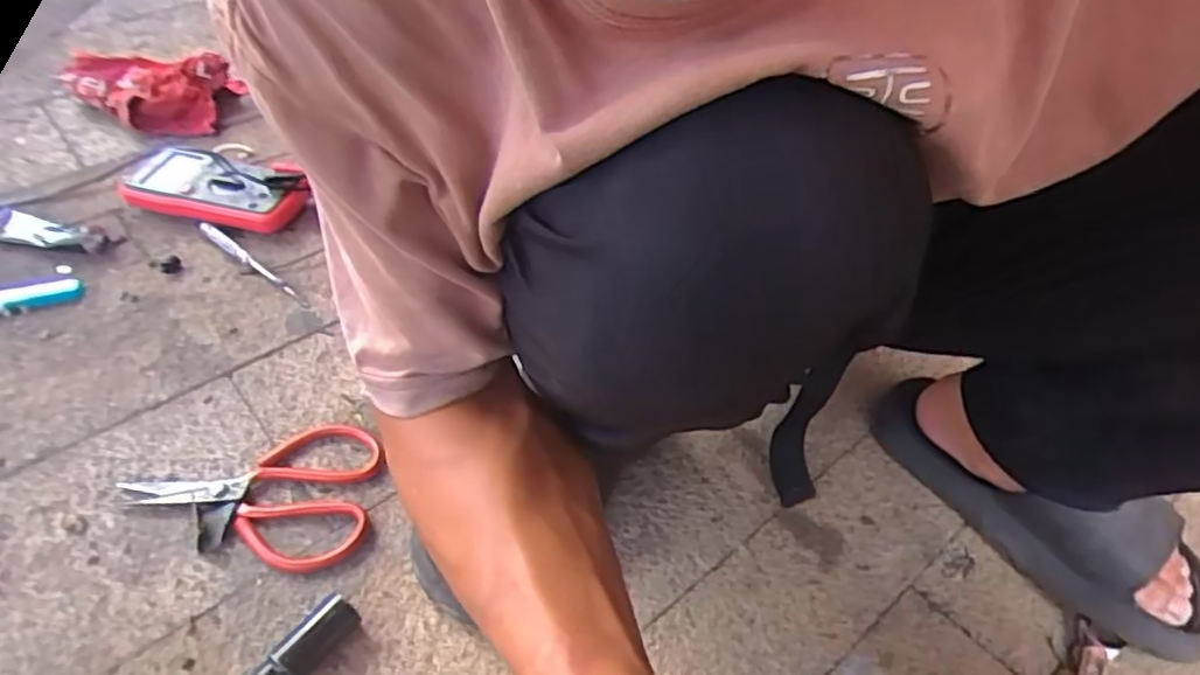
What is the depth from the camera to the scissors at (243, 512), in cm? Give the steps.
Opposite edges: (127, 504), (372, 434)
True size parallel to the image plane ~ 19.7 cm
Size in the image = sqrt((372 - 127)**2 + (504 - 434)**2) = 255 px
Focal length ~ 740 px
Distance = focal length * true size / size in the image = 740 * 19.7 / 255 = 57.2 cm
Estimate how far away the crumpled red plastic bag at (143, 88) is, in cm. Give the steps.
Opposite edges: (66, 88), (246, 85)
True size parallel to the image plane ~ 22.6 cm
Size in the image = sqrt((246 - 66)**2 + (88 - 85)**2) = 180 px
Distance = focal length * true size / size in the image = 740 * 22.6 / 180 = 92.9 cm
